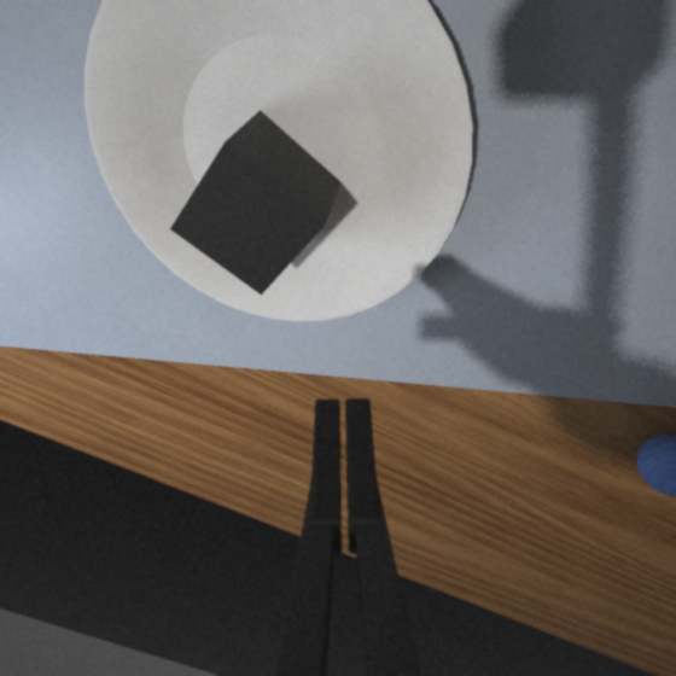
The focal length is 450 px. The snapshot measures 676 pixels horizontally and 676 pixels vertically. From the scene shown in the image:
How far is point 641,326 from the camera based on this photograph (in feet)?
0.923

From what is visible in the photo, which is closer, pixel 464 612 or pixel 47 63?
pixel 47 63

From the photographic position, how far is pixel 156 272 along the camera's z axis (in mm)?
307

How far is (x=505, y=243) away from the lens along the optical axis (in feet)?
0.849

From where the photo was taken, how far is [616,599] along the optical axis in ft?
1.682

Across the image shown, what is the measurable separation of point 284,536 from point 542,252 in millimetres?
2021

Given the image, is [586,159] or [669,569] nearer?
[586,159]

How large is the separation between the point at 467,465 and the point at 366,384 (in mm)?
128

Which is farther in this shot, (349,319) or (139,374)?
(139,374)

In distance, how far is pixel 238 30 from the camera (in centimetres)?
20.6

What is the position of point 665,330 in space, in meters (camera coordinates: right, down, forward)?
(0.205, -0.005, 0.280)

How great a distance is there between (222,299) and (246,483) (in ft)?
0.828

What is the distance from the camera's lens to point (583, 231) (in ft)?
0.814

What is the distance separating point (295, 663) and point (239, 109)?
23.4cm

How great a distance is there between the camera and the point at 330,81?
0.215 meters

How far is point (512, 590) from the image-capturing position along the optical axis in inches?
21.08

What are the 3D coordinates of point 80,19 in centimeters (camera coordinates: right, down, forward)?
(-12.5, -15.4, 21.7)
